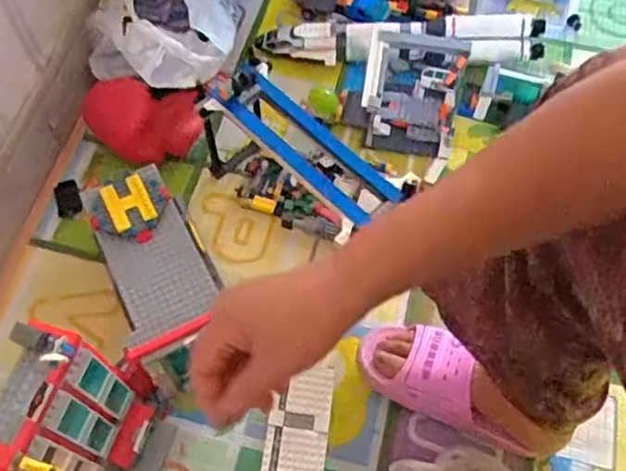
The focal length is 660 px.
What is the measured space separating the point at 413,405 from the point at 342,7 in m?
0.626

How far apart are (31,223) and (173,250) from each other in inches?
10.12

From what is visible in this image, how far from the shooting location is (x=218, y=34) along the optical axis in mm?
887

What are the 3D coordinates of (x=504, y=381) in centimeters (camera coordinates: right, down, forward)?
(19.8, 15.1, 68.3)

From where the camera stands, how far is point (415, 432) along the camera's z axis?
76.4 centimetres

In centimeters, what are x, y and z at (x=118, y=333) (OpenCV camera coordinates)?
(-24.0, 12.1, 81.4)

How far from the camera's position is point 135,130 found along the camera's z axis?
86.2 centimetres

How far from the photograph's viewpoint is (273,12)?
1072mm

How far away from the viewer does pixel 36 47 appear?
0.844 metres

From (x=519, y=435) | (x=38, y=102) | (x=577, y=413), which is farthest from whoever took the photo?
(x=38, y=102)

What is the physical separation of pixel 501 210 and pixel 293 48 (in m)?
0.699

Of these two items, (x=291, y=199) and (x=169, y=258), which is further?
(x=291, y=199)

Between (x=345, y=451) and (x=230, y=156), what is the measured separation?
44.8 centimetres

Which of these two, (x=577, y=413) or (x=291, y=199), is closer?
(x=577, y=413)

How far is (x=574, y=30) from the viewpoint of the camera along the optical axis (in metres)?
1.077

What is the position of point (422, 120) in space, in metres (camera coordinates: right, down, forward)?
(0.158, -0.166, 0.946)

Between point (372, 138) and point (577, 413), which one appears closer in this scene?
point (577, 413)

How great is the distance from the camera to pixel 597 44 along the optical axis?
3.497 ft

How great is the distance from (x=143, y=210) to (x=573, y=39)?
0.741 meters

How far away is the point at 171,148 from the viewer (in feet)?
2.828

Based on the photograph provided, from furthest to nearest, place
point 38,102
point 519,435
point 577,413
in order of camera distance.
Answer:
point 38,102
point 519,435
point 577,413

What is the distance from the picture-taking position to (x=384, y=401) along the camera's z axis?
769 mm

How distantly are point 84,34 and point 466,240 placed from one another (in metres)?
0.737
